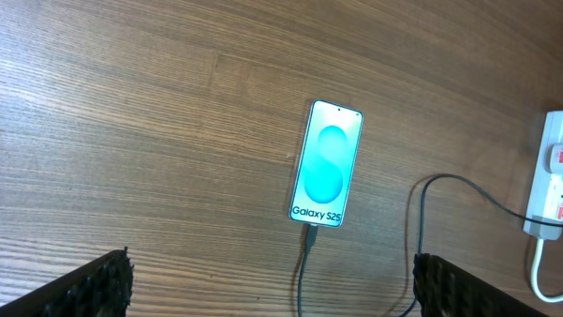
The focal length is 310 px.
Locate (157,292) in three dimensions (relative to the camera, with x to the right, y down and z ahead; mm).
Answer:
(-132, 142, 319)

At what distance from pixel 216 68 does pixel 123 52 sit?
93mm

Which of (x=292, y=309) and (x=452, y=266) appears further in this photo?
(x=292, y=309)

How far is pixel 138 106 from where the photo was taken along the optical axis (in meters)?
0.31

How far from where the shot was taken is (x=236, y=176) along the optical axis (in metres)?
0.34

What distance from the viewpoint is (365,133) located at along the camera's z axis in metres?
0.39

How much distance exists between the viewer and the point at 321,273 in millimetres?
379

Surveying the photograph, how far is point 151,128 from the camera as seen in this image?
0.31m

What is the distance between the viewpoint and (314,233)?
0.37 m

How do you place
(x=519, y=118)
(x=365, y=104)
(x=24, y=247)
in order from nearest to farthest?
1. (x=24, y=247)
2. (x=365, y=104)
3. (x=519, y=118)

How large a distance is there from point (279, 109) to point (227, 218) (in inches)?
5.44

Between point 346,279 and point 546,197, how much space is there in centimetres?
35.5

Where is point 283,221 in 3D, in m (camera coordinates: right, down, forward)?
(0.002, 0.075, 0.361)

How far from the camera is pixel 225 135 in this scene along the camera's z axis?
0.34 meters

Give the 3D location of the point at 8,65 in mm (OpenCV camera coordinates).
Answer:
(-249, -85, 273)

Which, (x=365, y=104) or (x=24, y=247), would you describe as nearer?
(x=24, y=247)

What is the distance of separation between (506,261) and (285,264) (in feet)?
1.24

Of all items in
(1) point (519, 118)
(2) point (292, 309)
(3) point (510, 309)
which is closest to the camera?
(3) point (510, 309)

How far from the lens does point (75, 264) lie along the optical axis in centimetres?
29.4

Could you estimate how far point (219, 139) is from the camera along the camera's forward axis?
1.098 feet

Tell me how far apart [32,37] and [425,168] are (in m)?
0.47

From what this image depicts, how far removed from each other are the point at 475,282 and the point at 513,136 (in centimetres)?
52.5

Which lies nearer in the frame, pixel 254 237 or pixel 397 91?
pixel 254 237
